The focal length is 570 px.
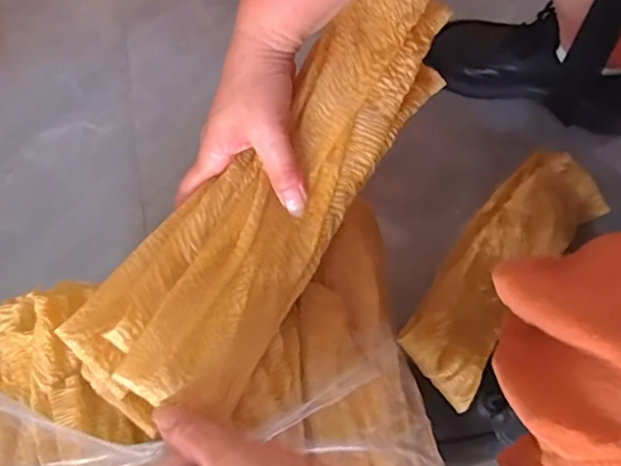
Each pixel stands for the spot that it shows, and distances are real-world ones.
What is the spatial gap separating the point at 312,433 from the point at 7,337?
8.77 inches

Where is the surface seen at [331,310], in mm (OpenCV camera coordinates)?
(13, 54, 410)

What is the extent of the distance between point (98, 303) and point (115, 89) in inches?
15.38

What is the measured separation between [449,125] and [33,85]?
50.0 cm

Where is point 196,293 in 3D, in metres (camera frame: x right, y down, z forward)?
(-0.070, 0.036, 0.345)

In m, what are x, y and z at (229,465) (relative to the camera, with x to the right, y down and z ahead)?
(-0.042, 0.117, 0.291)

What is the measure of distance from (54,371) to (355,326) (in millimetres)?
213

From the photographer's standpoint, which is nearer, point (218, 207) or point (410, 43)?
point (218, 207)

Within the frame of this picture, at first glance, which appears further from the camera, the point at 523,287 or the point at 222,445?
the point at 222,445

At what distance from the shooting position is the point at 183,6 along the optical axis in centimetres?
71.7

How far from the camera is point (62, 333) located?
1.114 ft

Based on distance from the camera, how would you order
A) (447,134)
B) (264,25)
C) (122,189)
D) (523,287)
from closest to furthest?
(523,287)
(264,25)
(122,189)
(447,134)

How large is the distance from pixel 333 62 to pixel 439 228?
29.8cm

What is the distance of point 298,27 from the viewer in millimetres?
360

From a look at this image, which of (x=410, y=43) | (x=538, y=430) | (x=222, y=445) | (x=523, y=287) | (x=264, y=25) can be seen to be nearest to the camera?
(x=538, y=430)

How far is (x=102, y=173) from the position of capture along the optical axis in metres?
0.621

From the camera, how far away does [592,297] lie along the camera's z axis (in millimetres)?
188

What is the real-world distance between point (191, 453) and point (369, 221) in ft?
0.763

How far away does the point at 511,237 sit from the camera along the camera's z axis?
56.5 cm

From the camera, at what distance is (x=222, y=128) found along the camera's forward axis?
373 millimetres

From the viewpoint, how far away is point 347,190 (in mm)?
396

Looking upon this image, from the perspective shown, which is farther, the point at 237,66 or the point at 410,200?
the point at 410,200

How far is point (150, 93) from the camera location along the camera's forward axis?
0.663 metres
